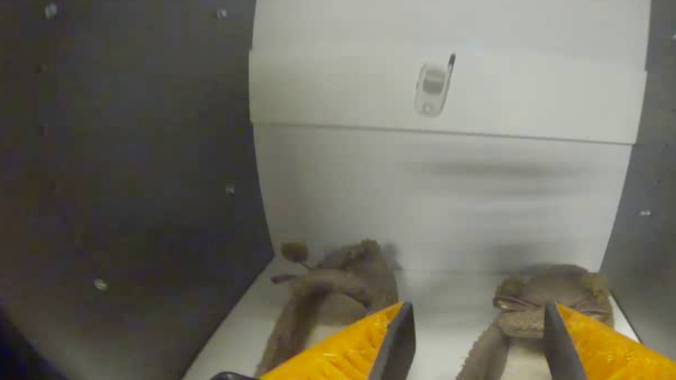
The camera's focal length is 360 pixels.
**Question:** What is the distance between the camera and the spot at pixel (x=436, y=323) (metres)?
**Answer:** The spot at pixel (x=436, y=323) appears at a camera distance of 0.259 m.

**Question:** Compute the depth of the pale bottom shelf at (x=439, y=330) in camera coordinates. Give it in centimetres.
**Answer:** From the viewpoint of this photo, the pale bottom shelf at (x=439, y=330) is 25.1 cm away.

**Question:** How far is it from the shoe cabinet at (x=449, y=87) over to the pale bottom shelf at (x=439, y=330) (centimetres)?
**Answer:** The distance from the shoe cabinet at (x=449, y=87) to the pale bottom shelf at (x=439, y=330) is 21.4 cm.

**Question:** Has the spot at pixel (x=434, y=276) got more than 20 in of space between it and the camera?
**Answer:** No.

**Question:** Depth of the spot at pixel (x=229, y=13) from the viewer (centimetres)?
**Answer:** From the viewpoint of this photo, the spot at pixel (x=229, y=13) is 25.2 cm away.

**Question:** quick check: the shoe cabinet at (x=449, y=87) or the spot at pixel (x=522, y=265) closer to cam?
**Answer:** Measured from the camera, the closer of the shoe cabinet at (x=449, y=87) and the spot at pixel (x=522, y=265) is the shoe cabinet at (x=449, y=87).

